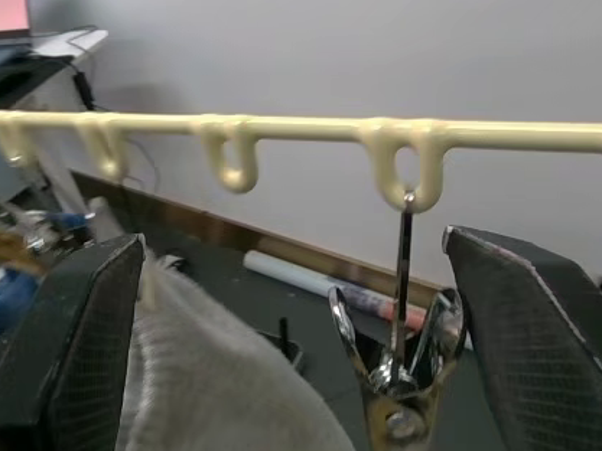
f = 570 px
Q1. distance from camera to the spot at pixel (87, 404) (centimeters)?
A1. 7.1 centimeters.

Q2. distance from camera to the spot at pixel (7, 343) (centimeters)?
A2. 6.6 centimeters.

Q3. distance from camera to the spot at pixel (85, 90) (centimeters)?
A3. 98.9 centimeters.

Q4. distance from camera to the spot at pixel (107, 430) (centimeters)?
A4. 8.0 centimeters.

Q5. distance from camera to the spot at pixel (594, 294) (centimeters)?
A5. 7.7 centimeters.

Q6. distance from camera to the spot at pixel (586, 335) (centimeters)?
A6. 7.1 centimeters.

